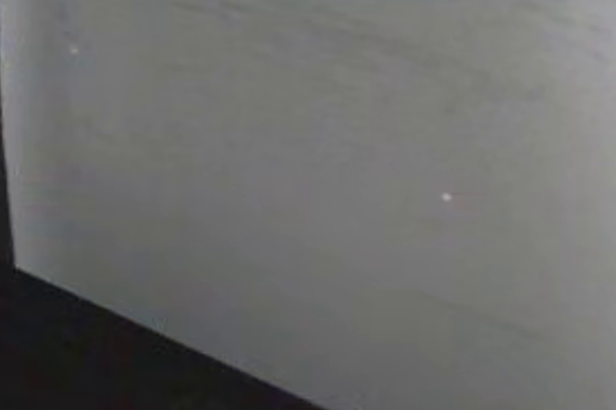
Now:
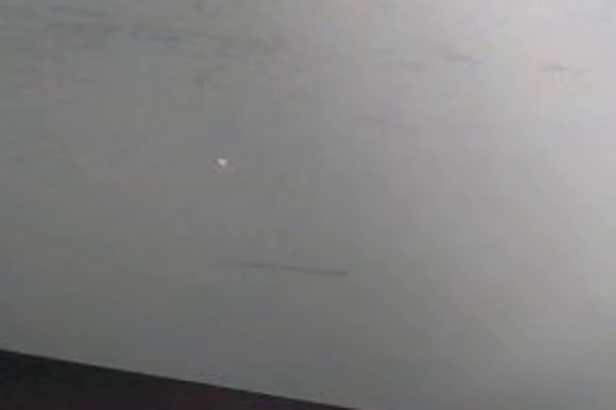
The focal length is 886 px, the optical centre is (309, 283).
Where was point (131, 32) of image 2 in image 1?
[388, 46]
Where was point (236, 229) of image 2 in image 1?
[442, 265]
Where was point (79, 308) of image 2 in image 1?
[259, 299]
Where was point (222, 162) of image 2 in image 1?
[447, 196]
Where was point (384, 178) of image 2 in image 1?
[615, 254]
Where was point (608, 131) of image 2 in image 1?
out of view
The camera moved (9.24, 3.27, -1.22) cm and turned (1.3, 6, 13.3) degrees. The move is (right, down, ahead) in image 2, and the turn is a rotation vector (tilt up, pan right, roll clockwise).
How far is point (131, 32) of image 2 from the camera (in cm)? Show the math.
Match in image 1: (388, 46)
Lens distortion: small
With the camera's turn undone = (388, 46) rotated by (-1.3, -6, -13.3) degrees = (242, 66)
Shift in x = 242 - 131 = 111 px
Pixels from centre = 242 - 309 = -67 px
Depth = (focal length * move right - pixels from centre * move ahead) / shift = (886 * 9.24 - (-67) * (-1.22)) / 111 = (8186.64 - 81.74) / 111 = 8104.9 / 111 = 73.0 cm
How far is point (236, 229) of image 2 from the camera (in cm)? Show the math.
Match in image 1: (442, 265)
Lens distortion: small
With the camera's turn undone = (442, 265) rotated by (-1.3, -6, -13.3) degrees = (344, 266)
Shift in x = 344 - 236 = 108 px
Pixels from centre = 344 - 309 = 35 px
Depth = (focal length * move right - pixels from centre * move ahead) / shift = (886 * 9.24 - 35 * (-1.22)) / 108 = (8186.64 - (-42.7)) / 108 = 8229.34 / 108 = 76.2 cm
